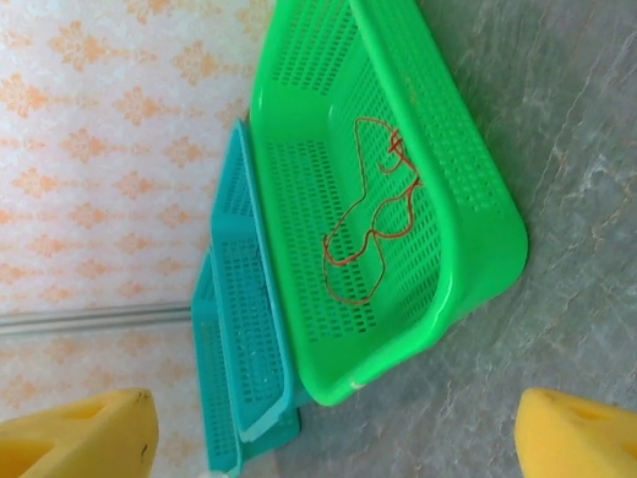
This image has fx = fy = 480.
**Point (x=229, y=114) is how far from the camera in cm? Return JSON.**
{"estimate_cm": 63.8}

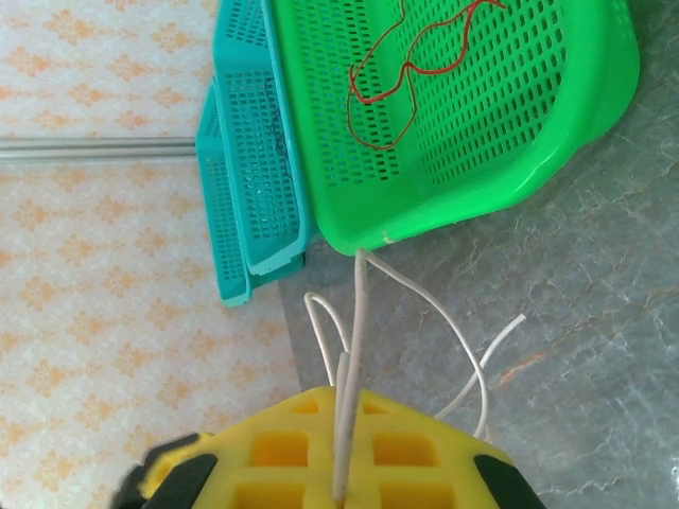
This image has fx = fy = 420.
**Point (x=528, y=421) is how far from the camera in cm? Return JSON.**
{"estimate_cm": 30.7}

